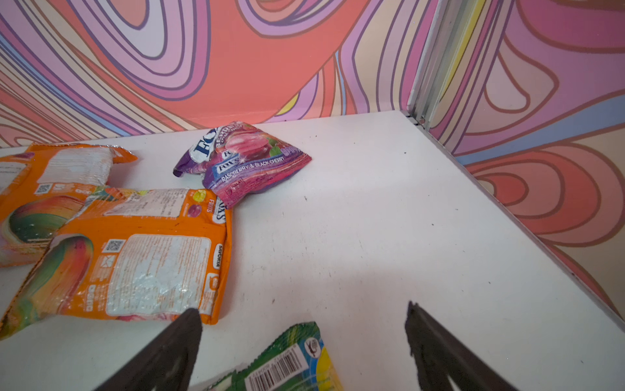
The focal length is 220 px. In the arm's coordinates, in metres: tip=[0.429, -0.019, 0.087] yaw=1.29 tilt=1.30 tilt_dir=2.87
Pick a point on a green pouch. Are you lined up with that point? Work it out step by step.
Green pouch: at (290, 365)
Where the gripper would land if it went straight down: (301, 358)
Offset right in the image ≈ -0.006 m
Offset up in the image ≈ -0.003 m
Image right, in the arm's axes = (cos(yaw), sin(yaw)) = (cos(1.29), sin(1.29)) = (0.277, 0.961)
Image up, in the arm's axes = (-sin(yaw), cos(yaw)) = (-0.961, 0.277)
Move = offset right × image right + offset up × image up = -0.006 × (0.277, 0.961) + (-0.003) × (-0.961, 0.277) = (0.001, -0.007) m
Goal = tip + move = (0.429, -0.019) + (0.001, -0.007) = (0.430, -0.026) m
Length of the move = √(0.001² + (-0.007)²) = 0.007 m
Lined up (within 0.02 m)? 0.007 < 0.02, so yes
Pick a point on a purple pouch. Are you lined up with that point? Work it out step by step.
Purple pouch: at (249, 162)
Where the gripper would land if it went straight down: (301, 358)
Offset right in the image ≈ -0.053 m
Offset up in the image ≈ 0.163 m
Image right, in the arm's axes = (cos(yaw), sin(yaw)) = (cos(1.29), sin(1.29)) = (0.277, 0.961)
Image up, in the arm's axes = (-sin(yaw), cos(yaw)) = (-0.961, 0.277)
Move = offset right × image right + offset up × image up = -0.053 × (0.277, 0.961) + 0.163 × (-0.961, 0.277) = (-0.171, -0.006) m
Goal = tip + move = (0.429, -0.019) + (-0.171, -0.006) = (0.258, -0.025) m
Length of the move = √((-0.171)² + (-0.006)²) = 0.171 m
Lined up (within 0.02 m)? 0.171 ≥ 0.02, so no
